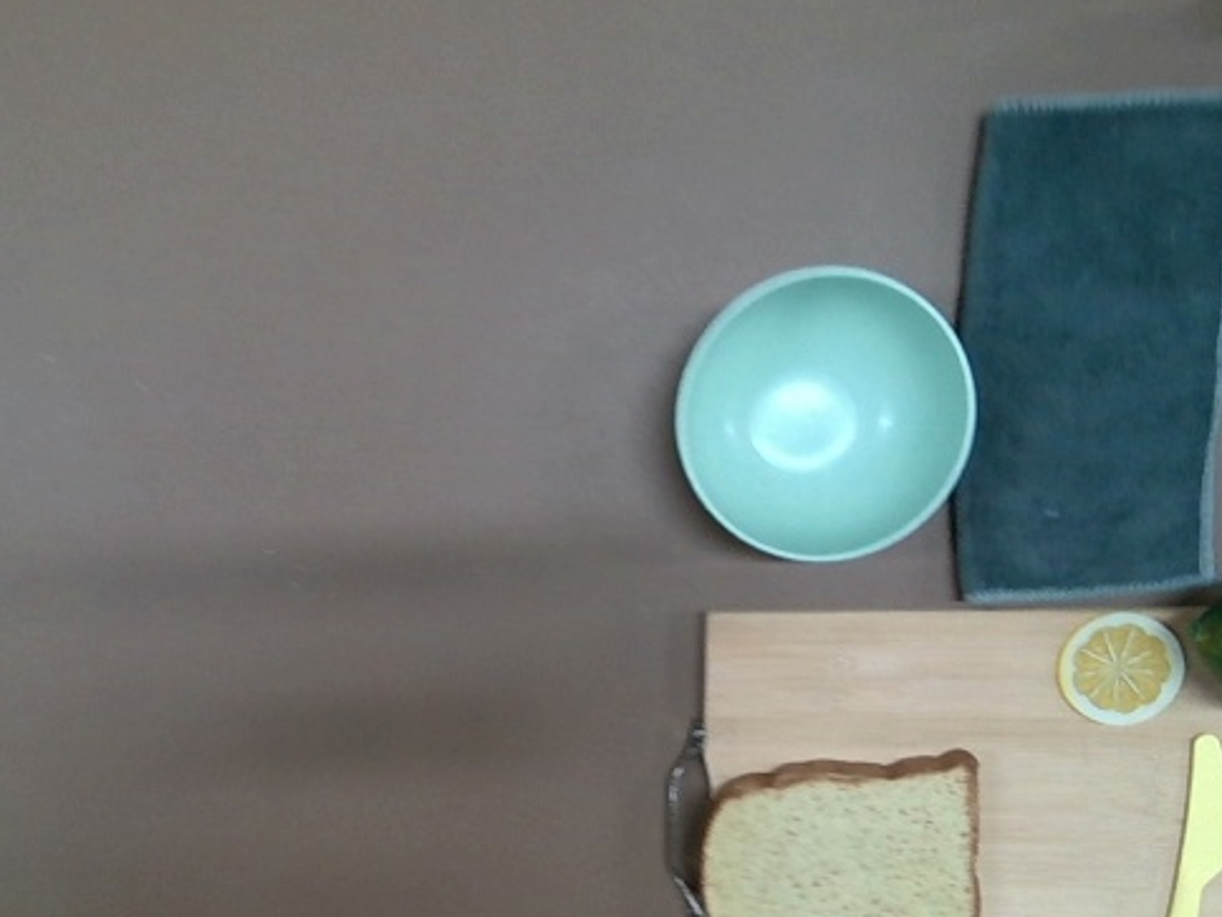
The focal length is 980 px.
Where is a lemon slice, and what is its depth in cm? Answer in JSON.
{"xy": [1119, 670], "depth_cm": 48.9}
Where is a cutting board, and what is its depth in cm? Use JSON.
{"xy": [862, 688], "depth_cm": 51.1}
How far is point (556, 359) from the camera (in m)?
0.509
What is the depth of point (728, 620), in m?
0.513
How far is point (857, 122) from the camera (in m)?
0.474
